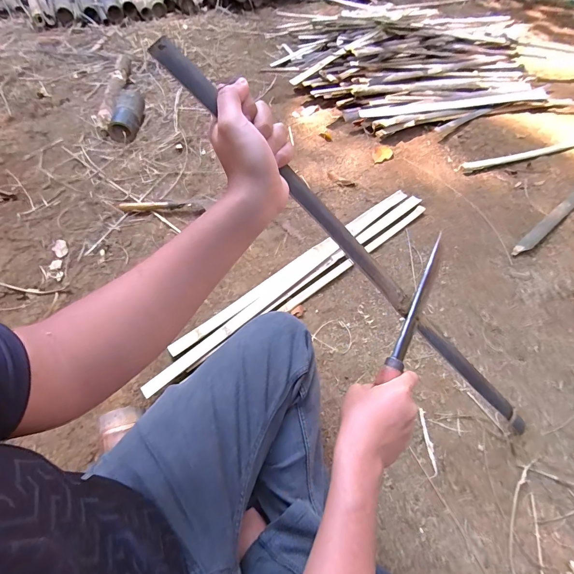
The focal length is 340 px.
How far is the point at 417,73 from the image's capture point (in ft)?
5.078

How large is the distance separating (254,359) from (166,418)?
158 mm

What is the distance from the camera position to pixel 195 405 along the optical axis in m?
0.522

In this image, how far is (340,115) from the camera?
4.788 feet

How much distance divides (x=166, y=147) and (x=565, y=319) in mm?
1452

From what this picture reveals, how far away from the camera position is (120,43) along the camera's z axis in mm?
1878

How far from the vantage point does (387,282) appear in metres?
0.456

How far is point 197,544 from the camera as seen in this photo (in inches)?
16.54

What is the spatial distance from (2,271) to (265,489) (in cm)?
98.4

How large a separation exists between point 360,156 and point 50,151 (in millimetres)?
1208

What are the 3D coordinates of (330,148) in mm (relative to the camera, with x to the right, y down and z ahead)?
(173, -550, 1353)

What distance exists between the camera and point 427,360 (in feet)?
2.722

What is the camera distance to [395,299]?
0.469 m

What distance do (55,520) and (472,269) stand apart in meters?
1.017

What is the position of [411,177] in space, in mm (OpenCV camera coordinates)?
(455, -402, 1251)

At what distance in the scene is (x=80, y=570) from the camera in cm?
22.5

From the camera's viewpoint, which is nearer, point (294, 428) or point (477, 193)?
point (294, 428)

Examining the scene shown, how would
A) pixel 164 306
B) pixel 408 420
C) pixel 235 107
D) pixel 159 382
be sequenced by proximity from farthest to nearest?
1. pixel 159 382
2. pixel 408 420
3. pixel 164 306
4. pixel 235 107

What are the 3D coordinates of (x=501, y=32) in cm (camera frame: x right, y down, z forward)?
(116.7, -138.5, 186.1)

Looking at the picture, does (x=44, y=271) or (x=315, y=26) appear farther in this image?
(x=315, y=26)

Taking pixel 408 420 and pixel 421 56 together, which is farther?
pixel 421 56

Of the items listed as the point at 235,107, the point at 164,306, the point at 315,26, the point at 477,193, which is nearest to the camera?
the point at 235,107

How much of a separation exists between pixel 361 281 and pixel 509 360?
1.334 feet
